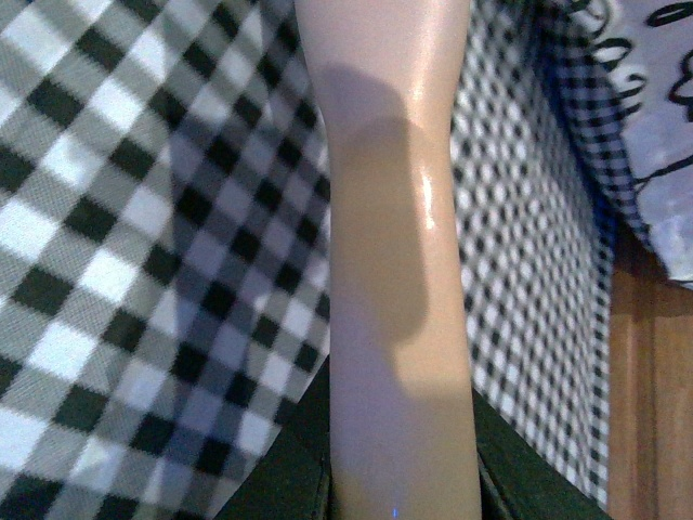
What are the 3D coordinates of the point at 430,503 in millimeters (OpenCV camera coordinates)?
(12, 36, 64)

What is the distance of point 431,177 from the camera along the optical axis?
0.265ft

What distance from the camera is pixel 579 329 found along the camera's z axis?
42.1 cm

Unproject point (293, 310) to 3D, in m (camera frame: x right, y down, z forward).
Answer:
(-0.019, 0.016, 0.156)

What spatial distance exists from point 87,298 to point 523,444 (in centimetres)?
10.4

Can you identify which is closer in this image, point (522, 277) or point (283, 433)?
point (283, 433)

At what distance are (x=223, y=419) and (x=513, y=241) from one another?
0.25 metres

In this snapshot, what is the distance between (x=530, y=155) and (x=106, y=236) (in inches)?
13.00

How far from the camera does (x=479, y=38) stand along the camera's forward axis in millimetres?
291

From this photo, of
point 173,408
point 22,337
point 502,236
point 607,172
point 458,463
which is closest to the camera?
point 458,463

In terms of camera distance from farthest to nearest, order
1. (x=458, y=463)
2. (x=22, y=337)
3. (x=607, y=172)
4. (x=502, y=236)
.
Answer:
(x=607, y=172), (x=502, y=236), (x=22, y=337), (x=458, y=463)

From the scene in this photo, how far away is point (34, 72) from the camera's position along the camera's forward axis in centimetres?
10.1

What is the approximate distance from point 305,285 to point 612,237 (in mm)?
498

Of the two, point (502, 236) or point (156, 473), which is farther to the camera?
point (502, 236)

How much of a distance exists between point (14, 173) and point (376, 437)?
0.10m

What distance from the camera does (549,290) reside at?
1.210 feet

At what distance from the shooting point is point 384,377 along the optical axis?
0.07 metres

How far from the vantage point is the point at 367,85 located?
0.274 ft

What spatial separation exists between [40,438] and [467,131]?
0.26m

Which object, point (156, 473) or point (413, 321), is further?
point (156, 473)

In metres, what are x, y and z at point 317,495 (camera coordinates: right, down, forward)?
(-0.005, 0.035, 0.066)

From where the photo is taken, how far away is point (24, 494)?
0.10 m

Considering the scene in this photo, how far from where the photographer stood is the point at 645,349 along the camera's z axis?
0.45 meters
